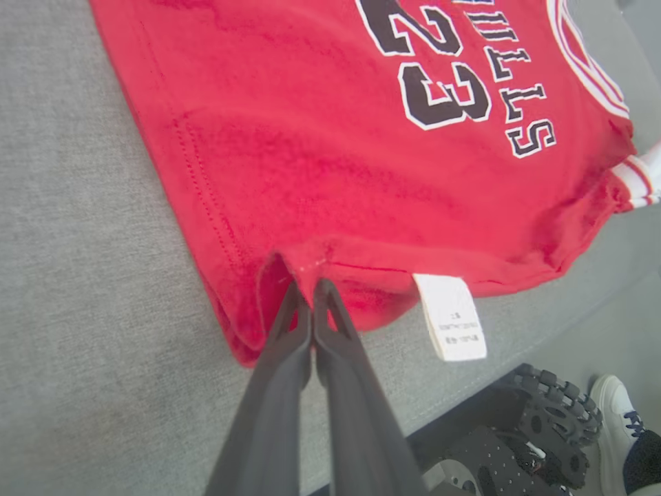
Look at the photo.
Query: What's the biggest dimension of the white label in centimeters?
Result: 3.1 centimetres
